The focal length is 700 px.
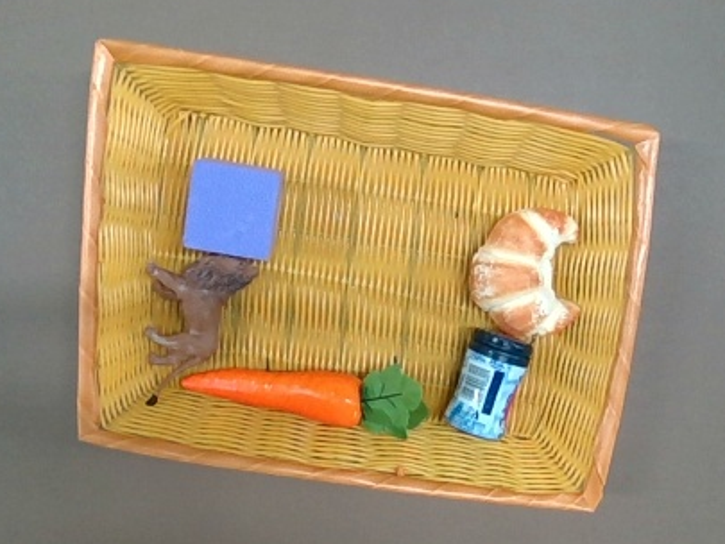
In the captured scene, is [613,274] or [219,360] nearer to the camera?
[613,274]

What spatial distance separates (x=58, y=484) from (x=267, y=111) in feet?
1.140

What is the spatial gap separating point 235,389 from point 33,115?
26.1cm

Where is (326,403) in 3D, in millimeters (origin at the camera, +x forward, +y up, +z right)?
(529, -102, -27)

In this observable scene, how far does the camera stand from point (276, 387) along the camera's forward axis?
53.5 cm

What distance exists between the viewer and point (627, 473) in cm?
56.8

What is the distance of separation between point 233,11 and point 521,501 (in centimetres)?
43.2

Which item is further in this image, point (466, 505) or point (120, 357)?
point (466, 505)

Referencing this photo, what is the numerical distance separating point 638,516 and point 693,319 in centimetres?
17.4

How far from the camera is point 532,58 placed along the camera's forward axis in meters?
0.544

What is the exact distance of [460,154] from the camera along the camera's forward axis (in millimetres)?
534

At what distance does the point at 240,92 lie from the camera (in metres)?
0.496

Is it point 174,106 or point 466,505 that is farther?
point 466,505

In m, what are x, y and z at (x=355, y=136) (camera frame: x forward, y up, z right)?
(0.532, 0.101, -0.005)

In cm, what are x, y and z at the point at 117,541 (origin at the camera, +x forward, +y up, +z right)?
(57.0, -22.6, -20.6)

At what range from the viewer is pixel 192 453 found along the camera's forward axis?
501 millimetres

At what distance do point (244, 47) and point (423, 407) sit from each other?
309 mm

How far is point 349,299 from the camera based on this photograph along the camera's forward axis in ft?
1.808

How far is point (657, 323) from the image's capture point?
0.559 metres

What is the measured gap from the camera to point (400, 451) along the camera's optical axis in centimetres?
53.3
